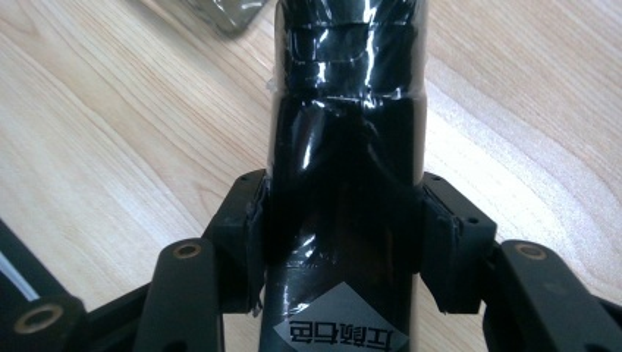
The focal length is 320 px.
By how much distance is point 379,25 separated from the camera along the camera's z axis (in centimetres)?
7.5

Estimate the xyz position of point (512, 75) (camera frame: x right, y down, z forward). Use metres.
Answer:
(0.098, -0.049, 0.153)

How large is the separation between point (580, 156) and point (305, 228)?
0.146 m

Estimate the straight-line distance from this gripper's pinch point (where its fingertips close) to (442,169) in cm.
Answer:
7.3

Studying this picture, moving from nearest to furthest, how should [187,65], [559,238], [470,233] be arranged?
[470,233], [559,238], [187,65]

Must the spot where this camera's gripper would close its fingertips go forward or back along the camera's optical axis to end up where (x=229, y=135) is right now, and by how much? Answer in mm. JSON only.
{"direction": "forward", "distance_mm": 60}

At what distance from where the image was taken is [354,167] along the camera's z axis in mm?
78

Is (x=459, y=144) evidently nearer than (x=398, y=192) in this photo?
No

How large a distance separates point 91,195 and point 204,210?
71 millimetres

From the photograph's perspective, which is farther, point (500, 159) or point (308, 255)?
point (500, 159)

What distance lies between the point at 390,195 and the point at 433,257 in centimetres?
2.0

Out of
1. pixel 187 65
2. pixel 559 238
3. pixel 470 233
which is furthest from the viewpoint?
pixel 187 65

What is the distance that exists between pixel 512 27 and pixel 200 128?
6.56 inches

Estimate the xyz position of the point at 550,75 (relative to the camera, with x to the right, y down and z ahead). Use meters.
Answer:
(0.115, -0.048, 0.150)

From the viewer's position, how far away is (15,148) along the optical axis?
19.2 cm

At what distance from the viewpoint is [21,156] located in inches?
7.53

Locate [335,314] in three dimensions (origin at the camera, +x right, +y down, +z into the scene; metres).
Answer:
(0.006, 0.035, 0.080)

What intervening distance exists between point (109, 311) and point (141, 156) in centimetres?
13.7

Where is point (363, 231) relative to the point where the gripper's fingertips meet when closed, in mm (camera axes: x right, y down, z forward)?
(4, 5, -33)

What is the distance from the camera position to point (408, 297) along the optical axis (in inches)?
3.29

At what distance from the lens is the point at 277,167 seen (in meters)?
0.083

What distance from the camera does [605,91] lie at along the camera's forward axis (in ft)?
0.483

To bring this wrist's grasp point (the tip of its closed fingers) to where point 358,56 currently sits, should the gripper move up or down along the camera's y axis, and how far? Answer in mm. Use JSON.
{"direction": "up", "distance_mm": 37}

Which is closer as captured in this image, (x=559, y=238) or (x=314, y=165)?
(x=314, y=165)

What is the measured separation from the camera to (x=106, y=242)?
18.2 centimetres

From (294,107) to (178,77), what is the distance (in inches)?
4.99

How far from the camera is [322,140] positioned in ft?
0.255
